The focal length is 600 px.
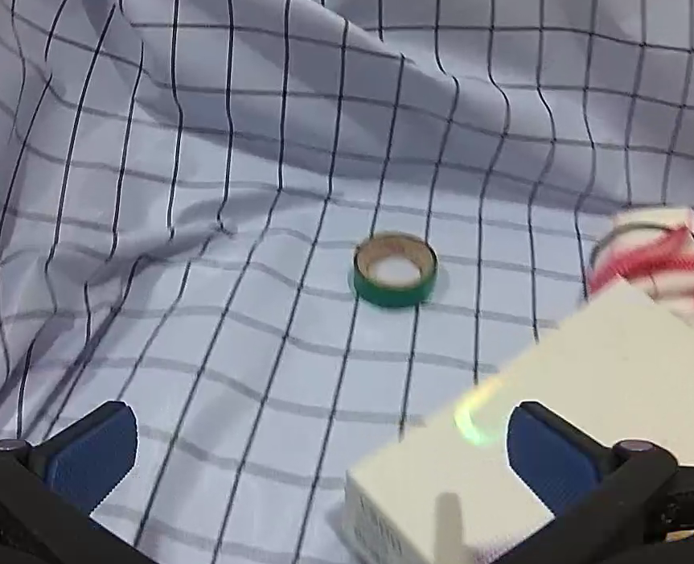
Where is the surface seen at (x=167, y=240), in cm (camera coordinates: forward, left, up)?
(33.9, 10.4, 2.4)

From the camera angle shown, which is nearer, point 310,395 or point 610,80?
point 310,395

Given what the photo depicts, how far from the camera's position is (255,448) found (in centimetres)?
26.7

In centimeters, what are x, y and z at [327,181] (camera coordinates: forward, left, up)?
(39.3, 1.3, 6.6)

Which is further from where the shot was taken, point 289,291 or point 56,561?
point 289,291

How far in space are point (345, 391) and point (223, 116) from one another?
18.8 cm

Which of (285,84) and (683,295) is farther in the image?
(285,84)

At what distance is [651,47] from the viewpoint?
0.326 meters

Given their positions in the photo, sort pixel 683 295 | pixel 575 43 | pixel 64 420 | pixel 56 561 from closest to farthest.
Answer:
pixel 56 561 < pixel 64 420 < pixel 683 295 < pixel 575 43

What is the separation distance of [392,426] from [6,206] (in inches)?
9.29

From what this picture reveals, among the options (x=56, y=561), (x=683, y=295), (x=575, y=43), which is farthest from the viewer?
(x=575, y=43)

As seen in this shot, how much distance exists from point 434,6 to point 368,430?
24.2cm

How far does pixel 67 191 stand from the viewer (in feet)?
1.052

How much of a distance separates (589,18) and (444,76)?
105 millimetres

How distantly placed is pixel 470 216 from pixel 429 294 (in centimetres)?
8.0

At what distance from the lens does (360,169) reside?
15.34 inches

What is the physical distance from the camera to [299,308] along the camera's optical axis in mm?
332

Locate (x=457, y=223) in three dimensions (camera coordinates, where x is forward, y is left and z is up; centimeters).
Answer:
(38.5, -7.2, 3.8)

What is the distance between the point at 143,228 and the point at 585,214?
29.2cm

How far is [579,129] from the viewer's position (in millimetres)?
363

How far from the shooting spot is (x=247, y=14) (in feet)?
1.047

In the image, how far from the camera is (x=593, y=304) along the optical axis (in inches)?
10.56

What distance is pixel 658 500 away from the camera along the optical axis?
79 millimetres
